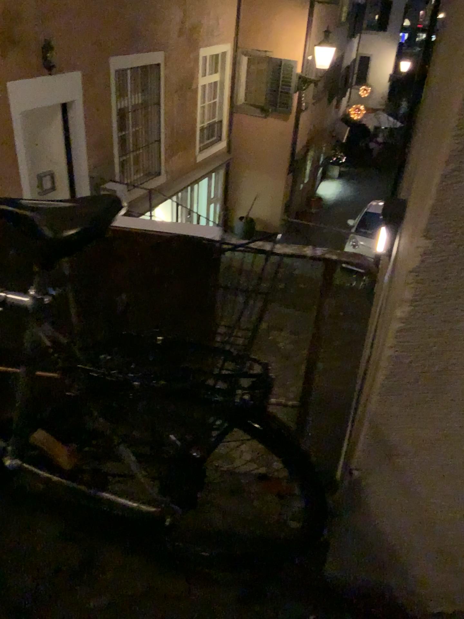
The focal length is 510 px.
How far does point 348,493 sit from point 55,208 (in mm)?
901

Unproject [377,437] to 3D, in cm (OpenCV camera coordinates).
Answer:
(31, 29, 110)

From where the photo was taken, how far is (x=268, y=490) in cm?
150

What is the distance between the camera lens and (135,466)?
116 centimetres

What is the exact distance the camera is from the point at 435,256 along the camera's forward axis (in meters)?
0.86

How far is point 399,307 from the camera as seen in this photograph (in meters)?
0.97

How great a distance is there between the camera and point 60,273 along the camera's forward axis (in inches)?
49.1

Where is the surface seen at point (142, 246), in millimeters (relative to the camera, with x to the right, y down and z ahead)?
(-205, -130, 1190)

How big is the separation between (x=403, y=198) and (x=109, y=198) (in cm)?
130

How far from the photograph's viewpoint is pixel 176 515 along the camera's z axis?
4.99ft

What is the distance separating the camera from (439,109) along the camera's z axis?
927 millimetres

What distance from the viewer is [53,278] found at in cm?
125

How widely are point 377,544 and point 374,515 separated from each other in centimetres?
10

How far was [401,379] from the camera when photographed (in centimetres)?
100

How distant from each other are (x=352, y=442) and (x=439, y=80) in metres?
0.76

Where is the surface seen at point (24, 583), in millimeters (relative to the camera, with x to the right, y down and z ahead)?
(-544, 736, 1351)
